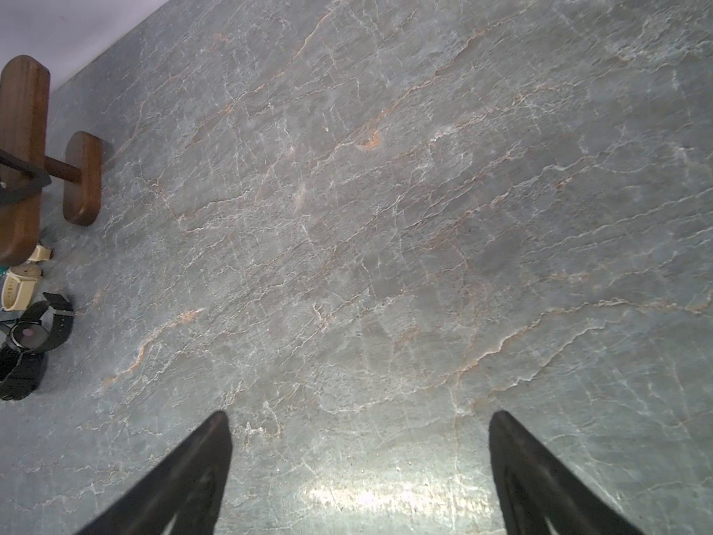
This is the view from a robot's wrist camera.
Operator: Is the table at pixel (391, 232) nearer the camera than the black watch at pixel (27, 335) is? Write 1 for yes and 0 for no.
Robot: 1
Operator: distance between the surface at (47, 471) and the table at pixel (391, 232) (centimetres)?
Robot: Roughly 48.6 centimeters.
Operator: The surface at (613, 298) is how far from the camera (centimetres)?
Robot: Roughly 17.0 centimeters.
